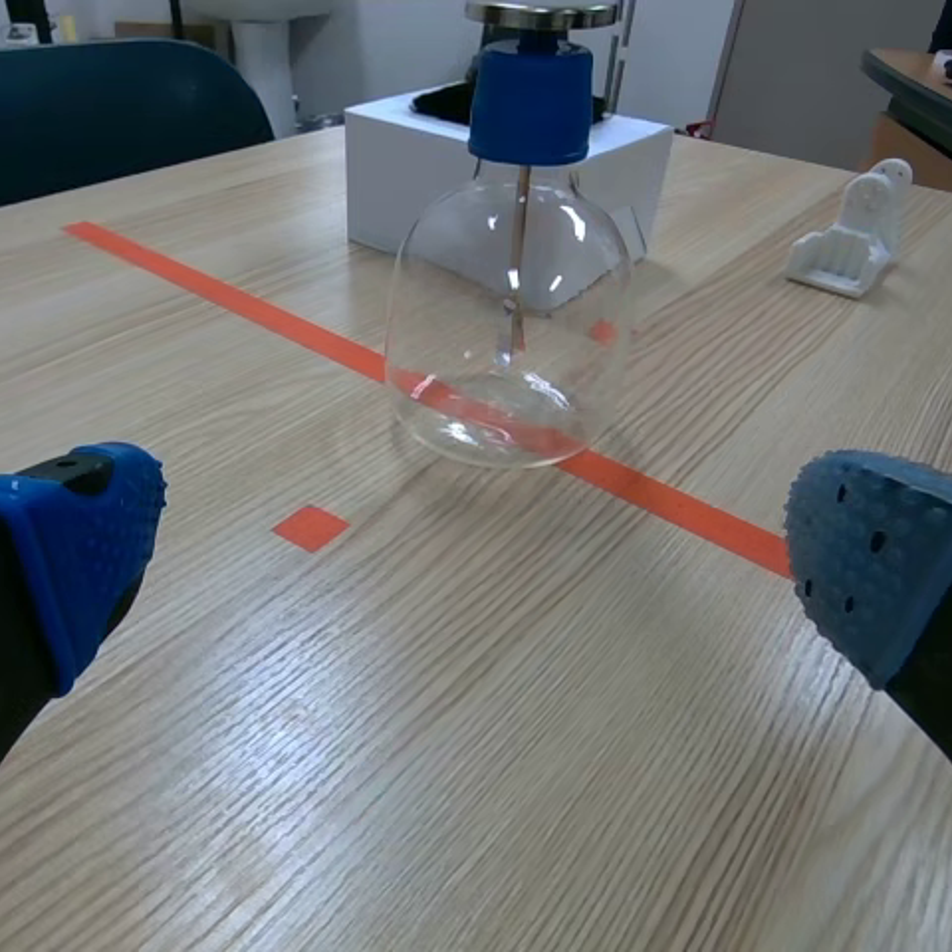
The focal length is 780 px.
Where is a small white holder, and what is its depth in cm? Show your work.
Pixel: (845, 237)
Endpoints: (814, 287), (912, 178)
Size in the image = √((912 − 814)² + (287 − 178)²) = 147 px
Actual size ≈ 8.1 cm
Distance from the camera = focal length × actual size ÷ size in the image = 780 × 8.1 ÷ 147 = 43.0 cm
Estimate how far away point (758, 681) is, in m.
0.228
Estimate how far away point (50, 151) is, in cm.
58.3
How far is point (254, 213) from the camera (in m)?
0.533
